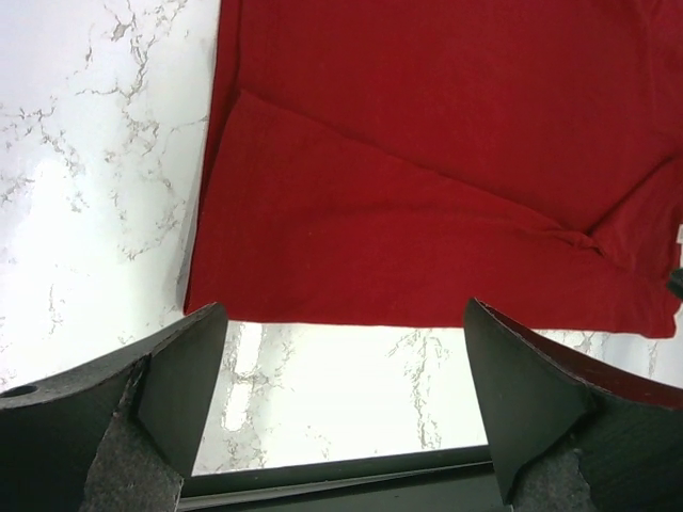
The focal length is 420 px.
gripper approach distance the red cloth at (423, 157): 19.7 cm
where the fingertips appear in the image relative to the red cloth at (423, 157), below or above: below
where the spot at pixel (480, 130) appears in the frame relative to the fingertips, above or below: above
